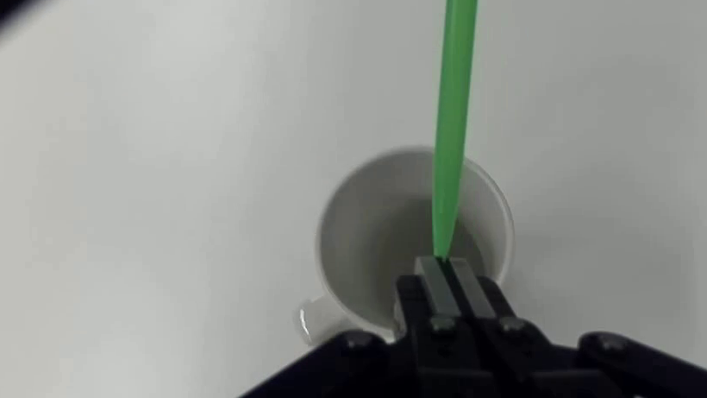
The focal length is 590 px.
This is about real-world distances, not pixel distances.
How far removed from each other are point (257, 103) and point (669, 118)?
26.6 centimetres

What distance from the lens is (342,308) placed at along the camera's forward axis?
258 millimetres

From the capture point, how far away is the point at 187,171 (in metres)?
0.43

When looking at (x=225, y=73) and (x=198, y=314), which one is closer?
(x=198, y=314)

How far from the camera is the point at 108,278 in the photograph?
0.42m

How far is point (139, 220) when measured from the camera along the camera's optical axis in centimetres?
42.4

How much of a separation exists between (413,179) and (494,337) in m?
0.18

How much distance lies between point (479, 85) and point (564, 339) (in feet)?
0.55

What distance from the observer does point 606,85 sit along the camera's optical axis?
0.37 m

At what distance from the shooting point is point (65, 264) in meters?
0.43

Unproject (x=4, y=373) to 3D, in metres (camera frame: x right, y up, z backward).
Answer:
(-0.253, -0.127, -0.412)

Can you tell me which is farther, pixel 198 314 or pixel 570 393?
pixel 198 314

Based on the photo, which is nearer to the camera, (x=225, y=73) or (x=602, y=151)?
(x=602, y=151)

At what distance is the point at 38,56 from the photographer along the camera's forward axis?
1.650 ft

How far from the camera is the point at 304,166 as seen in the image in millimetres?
405

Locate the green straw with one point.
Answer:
(456, 81)

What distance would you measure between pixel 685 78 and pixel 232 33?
310 millimetres

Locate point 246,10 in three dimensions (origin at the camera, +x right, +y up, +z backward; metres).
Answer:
(-0.083, 0.145, -0.461)
